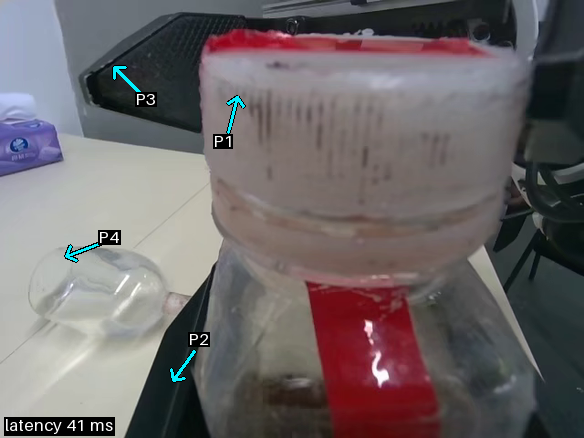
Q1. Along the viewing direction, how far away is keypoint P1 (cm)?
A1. 6.3 centimeters.

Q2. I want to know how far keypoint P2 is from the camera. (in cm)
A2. 6.0 centimeters.

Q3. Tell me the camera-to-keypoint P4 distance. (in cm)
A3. 25.1 centimeters.

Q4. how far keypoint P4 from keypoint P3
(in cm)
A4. 21.7 centimeters.

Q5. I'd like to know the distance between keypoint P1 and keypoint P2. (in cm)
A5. 5.0 centimeters.

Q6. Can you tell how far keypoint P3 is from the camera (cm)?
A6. 8.0 centimeters.

